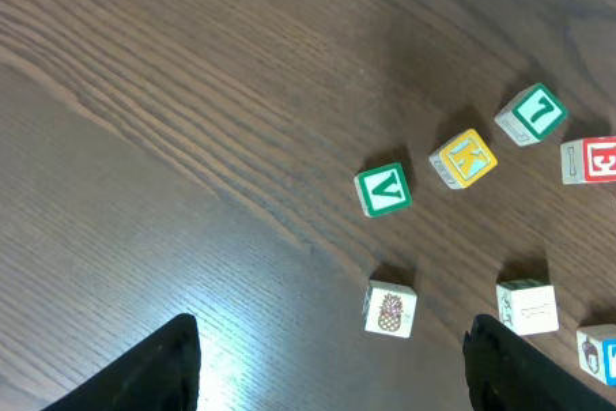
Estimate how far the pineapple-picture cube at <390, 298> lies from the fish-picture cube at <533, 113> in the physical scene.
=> approx 158mm
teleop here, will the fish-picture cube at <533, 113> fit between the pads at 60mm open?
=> yes
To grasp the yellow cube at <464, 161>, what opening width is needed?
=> Probably around 35mm.
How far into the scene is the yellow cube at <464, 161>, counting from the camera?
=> The camera is 297mm from the yellow cube at <464, 161>.
